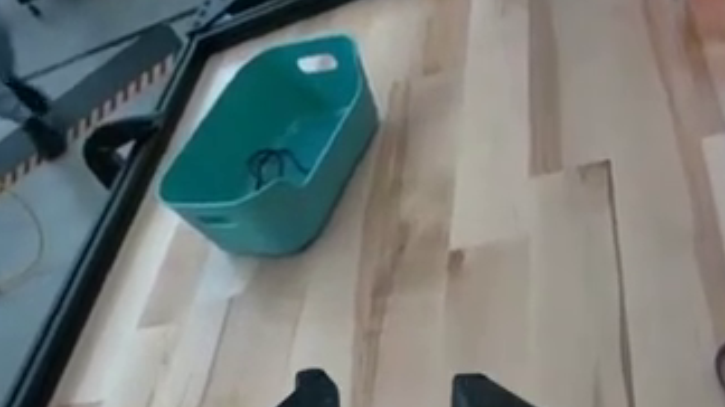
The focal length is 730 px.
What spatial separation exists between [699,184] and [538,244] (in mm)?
80

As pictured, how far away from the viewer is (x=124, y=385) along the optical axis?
17.21 inches

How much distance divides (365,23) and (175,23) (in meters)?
2.917

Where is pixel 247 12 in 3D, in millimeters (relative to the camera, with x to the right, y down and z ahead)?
(-111, -182, 711)

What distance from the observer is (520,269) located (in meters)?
0.367

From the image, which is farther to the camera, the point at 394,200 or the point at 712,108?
the point at 394,200

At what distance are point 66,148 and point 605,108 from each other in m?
2.857

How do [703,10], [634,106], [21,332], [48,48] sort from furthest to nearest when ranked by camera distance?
[48,48] > [21,332] > [703,10] > [634,106]

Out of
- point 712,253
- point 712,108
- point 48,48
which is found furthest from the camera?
point 48,48

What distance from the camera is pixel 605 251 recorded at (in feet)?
1.155

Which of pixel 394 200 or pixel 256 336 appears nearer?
pixel 256 336

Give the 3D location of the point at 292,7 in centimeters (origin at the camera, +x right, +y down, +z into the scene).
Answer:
(-6.5, -17.7, 68.1)

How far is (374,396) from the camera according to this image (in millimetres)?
350

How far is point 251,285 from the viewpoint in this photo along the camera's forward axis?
450mm

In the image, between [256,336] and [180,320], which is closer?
[256,336]

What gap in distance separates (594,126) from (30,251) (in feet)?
7.967

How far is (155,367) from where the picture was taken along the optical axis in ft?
1.432

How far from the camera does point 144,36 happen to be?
3.400 metres

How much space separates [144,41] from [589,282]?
3.300 meters

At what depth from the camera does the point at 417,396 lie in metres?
0.339

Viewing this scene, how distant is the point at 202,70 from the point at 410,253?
0.375 m

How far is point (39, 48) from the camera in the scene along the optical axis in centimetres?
403.1

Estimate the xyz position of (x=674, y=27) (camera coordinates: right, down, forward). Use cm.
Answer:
(18.3, -10.2, 44.5)
